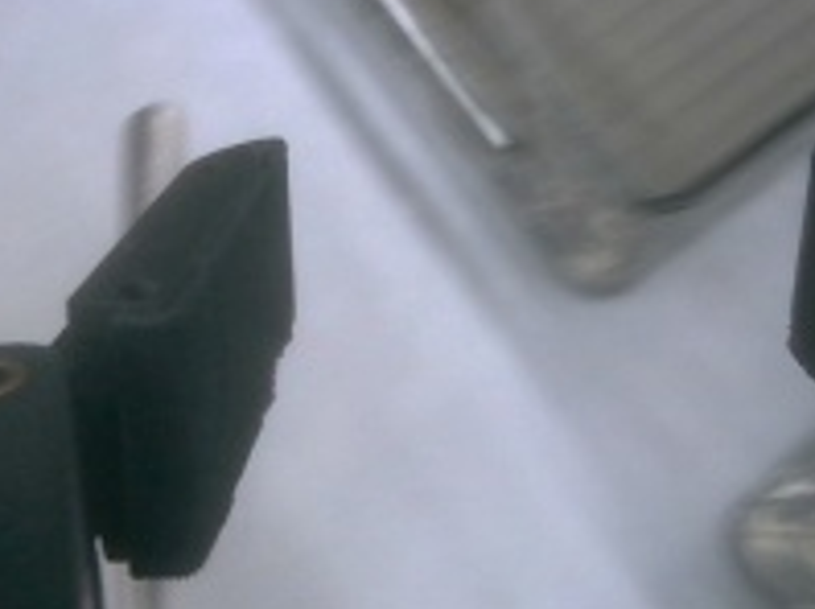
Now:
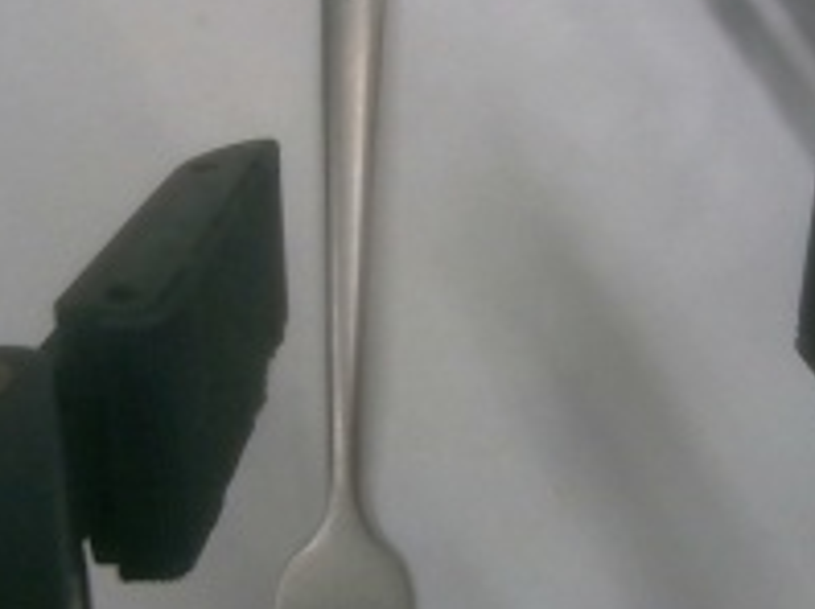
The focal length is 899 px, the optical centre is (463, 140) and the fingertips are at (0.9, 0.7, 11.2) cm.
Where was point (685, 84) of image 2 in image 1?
[394, 278]
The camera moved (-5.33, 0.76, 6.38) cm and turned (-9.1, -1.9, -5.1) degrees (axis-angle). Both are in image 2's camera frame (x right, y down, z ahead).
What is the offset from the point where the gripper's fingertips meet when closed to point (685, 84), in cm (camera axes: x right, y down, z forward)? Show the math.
Same point in image 1: (394, 278)
Lens distortion: small
Corrected for the turn = (394, 278) rotated by (9.1, 1.9, 5.1) degrees = (419, 129)
Disparity in x = 419 − 685 = -266 px
Pixels from centre = 419 − 463 = -44 px
Depth = (focal length × move right − pixels from centre × move ahead) / disparity = (899 × (-5.33) − (-44) × 6.38) / (-266) = (-4791.67 − (-280.72)) / (-266) = -4510.95 / (-266) = 17.0 cm
Right of the camera = (x − centre x) × depth / focal length = (685 − 463) × 17.0 / 899 = 4.2 cm
Down from the camera = (y − centre y) × depth / focal length = (84 − 140) × 17.0 / 899 = -1.1 cm
Offset = (right, down, depth) − fingertips = (4.2, -1.1, 17.0) − (0.9, 0.7, 11.2) = (3.3, -1.8, 5.8) cm
Between the fingers? no
